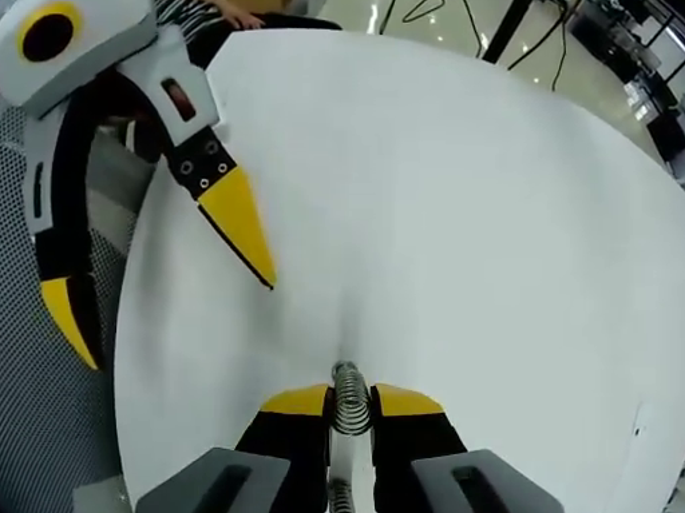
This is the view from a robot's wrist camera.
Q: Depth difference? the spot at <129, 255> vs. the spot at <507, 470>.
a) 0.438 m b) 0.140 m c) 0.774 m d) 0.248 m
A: b)
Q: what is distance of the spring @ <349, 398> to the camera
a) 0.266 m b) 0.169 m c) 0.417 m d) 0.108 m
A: d)
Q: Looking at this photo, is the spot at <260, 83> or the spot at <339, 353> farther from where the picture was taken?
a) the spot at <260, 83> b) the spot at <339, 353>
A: a)
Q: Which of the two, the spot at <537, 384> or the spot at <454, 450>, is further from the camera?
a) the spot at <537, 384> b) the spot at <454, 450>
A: a)
